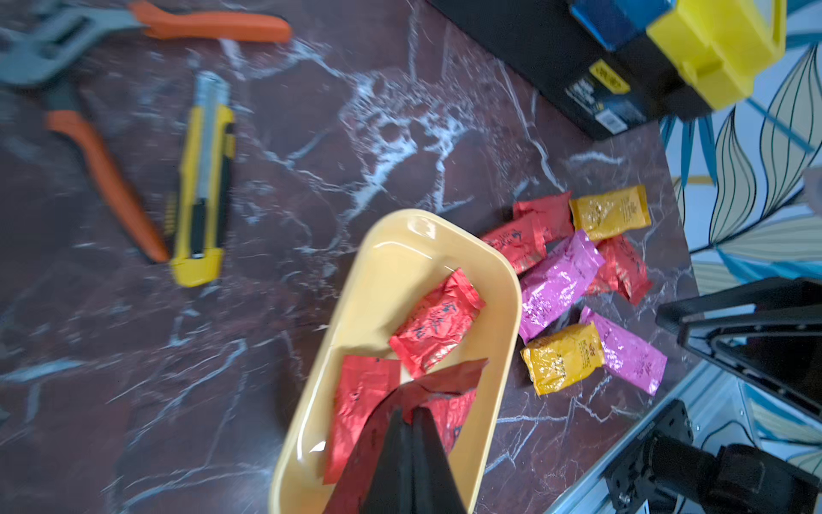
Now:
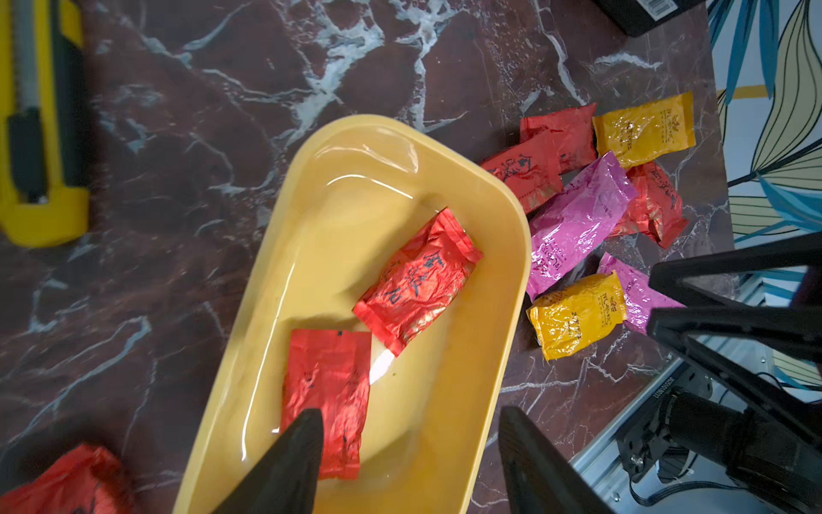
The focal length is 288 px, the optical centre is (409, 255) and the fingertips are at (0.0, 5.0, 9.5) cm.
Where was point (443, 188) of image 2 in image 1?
[456, 253]
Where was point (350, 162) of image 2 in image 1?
[390, 234]
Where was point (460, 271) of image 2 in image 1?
[468, 316]
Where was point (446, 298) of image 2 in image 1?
[458, 336]
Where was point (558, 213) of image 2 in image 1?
[543, 273]
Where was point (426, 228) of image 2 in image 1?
[444, 282]
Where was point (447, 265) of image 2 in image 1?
[459, 311]
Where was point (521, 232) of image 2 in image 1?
[514, 288]
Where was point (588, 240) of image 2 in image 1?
[568, 296]
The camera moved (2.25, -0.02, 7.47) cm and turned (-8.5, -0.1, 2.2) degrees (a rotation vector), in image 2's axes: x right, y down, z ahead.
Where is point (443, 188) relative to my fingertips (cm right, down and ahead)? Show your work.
In image 1: (456, 253)
Lens distortion: small, but non-square pixels can throw off triangulation
Estimated depth: about 20.7 cm
Right of the camera: about 2.4 cm
Down from the camera: about -4.6 cm
Offset = (right, down, depth) - fingertips = (2.4, -4.6, 20.7) - (0.0, 5.0, 9.5) = (2.4, -9.6, 11.2) cm
Would closing now pinch that exact spot? no
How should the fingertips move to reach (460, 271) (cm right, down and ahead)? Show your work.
In image 1: (468, 316)
Lens distortion: small
With the camera's turn undone = (468, 316) rotated by (8.5, 0.1, -2.2) degrees = (469, 270)
Shift in x = 469 - 460 = 9 px, too small to triangulate
Estimated depth: about 22.0 cm
Right of the camera: about 3.8 cm
Down from the camera: about 1.1 cm
Offset = (right, down, depth) - fingertips = (3.8, 1.1, 22.0) - (0.0, 5.0, 9.5) = (3.8, -3.9, 12.5) cm
Would closing now pinch that exact spot? no
